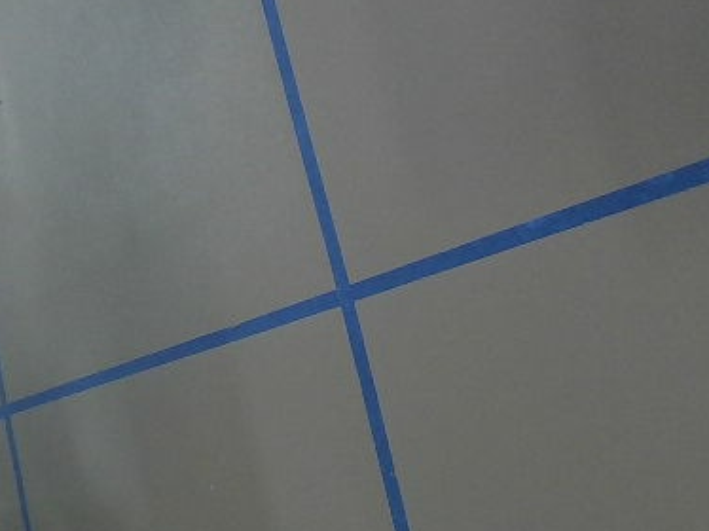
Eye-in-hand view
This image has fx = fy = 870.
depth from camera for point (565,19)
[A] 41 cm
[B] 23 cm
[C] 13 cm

[A]

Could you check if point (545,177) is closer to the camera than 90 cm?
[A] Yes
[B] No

[A]

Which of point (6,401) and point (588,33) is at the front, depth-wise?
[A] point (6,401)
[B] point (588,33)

[B]

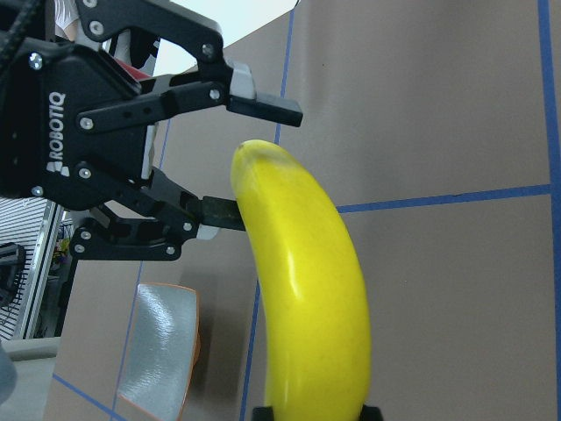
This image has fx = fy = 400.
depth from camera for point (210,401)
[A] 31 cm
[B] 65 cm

[B]

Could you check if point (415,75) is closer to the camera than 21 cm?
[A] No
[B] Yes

[A]

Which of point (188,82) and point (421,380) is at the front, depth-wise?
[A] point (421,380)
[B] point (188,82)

[B]

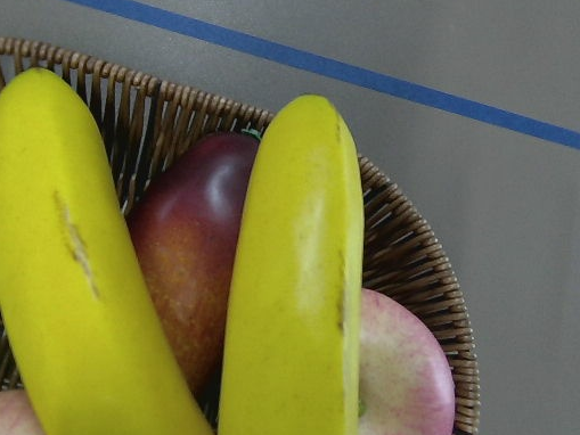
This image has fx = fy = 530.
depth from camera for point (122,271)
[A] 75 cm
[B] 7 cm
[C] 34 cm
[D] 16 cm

[D]

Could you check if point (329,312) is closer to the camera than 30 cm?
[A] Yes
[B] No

[A]

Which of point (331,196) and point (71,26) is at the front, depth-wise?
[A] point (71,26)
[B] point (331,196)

[B]

